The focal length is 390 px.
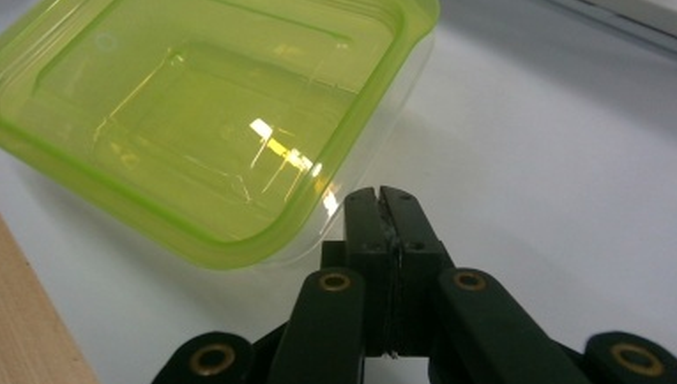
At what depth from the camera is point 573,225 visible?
0.137 metres

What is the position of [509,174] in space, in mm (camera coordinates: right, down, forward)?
(67, -7, 149)

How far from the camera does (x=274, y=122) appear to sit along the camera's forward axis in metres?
0.177

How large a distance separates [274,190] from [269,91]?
5.2cm

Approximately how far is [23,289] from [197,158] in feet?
0.290

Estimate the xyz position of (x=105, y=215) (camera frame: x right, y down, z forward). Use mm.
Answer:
(-103, 10, 171)

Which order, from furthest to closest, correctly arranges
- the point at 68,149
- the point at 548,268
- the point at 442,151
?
the point at 68,149
the point at 442,151
the point at 548,268

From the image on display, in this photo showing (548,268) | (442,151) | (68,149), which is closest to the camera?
(548,268)

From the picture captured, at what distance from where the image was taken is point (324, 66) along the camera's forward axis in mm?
185

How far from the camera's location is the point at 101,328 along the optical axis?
148 millimetres

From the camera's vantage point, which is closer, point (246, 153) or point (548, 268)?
point (548, 268)

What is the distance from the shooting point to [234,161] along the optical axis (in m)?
0.172

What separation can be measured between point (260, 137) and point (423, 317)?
122mm

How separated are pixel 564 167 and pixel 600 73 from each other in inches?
1.95

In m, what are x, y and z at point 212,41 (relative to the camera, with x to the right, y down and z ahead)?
(-0.065, -0.078, 0.202)

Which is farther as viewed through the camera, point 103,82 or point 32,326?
point 103,82

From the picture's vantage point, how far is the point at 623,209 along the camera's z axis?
137 mm

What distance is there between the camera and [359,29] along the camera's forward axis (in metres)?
0.191

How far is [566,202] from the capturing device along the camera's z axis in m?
0.141

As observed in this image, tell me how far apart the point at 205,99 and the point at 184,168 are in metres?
0.037

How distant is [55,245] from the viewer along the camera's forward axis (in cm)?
16.7

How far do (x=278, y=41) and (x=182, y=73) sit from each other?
5.1 cm

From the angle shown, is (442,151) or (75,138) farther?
(75,138)
